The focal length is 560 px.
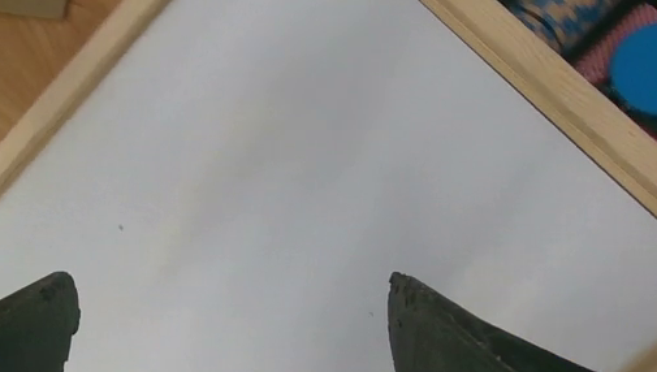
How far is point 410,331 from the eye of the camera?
4.94 inches

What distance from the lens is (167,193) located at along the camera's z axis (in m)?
0.314

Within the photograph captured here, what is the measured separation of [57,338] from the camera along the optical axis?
4.99 inches

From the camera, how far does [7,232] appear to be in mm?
321

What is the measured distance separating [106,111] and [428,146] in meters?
0.184

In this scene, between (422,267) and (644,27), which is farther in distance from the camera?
(644,27)

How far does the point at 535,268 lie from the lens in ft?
0.951

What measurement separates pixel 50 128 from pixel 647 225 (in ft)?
1.051

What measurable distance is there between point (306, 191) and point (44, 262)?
166mm

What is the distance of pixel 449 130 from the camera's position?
29.8cm

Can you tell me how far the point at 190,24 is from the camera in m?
0.315

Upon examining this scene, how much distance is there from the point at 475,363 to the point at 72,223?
28.8 centimetres

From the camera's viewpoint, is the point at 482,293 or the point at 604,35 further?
the point at 604,35

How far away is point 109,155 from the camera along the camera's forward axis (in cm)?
31.8

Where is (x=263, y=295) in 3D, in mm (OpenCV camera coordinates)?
(-37, 61, 305)

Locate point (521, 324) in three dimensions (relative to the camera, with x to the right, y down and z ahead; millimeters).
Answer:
(94, 69, 289)

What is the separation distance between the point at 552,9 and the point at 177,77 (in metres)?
0.203

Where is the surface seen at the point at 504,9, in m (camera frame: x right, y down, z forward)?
(0.082, -0.084, 0.287)

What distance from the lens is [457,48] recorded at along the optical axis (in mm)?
301

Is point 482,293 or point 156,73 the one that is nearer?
point 482,293

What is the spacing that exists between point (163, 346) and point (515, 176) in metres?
0.212
